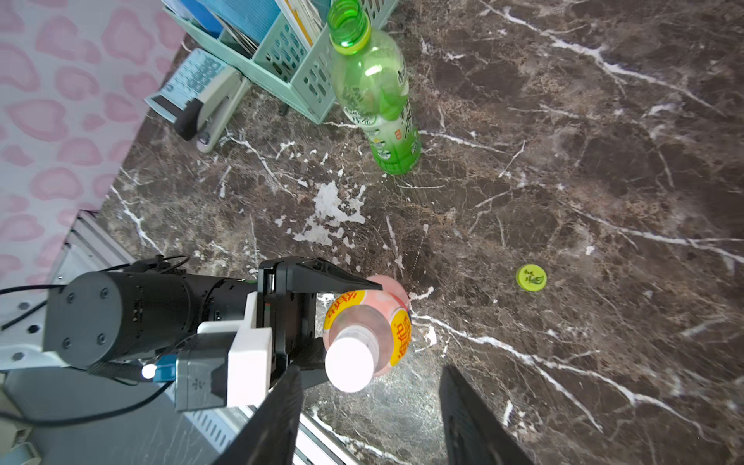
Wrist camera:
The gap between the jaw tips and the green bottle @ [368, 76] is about 20.2 cm.
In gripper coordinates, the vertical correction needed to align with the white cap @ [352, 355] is 3.9 cm down.
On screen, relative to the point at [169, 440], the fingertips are higher.
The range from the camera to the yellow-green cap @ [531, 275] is 31.0 cm.
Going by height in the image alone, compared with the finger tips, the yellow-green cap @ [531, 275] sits higher.
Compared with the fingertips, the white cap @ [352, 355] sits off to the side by 1.1 cm to the left.
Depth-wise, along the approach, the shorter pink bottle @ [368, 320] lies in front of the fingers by 7.7 cm.
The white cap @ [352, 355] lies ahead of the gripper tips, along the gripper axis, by 4.3 cm.
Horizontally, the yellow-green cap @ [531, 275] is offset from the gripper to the right.
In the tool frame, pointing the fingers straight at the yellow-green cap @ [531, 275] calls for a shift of 19.1 cm to the right and 9.2 cm down.
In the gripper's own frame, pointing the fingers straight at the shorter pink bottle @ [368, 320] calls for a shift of 0.2 cm to the left and 4.6 cm down.
